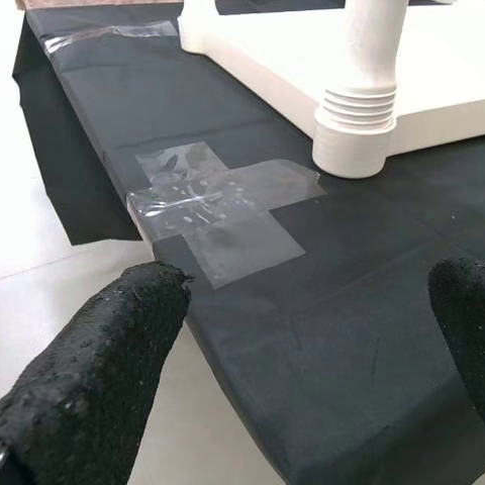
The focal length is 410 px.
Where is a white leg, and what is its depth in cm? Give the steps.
Location: (355, 115)
Opposite edges: (327, 84), (395, 90)
Span in the image = sqrt((395 - 327)^2 + (90 - 84)^2) = 68 px
Physical span: about 4.2 cm
Depth = focal length * physical span / span in the image = 410 * 4.2 / 68 = 25.3 cm
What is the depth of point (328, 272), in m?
0.216
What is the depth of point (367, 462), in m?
0.151
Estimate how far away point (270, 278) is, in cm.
20.9
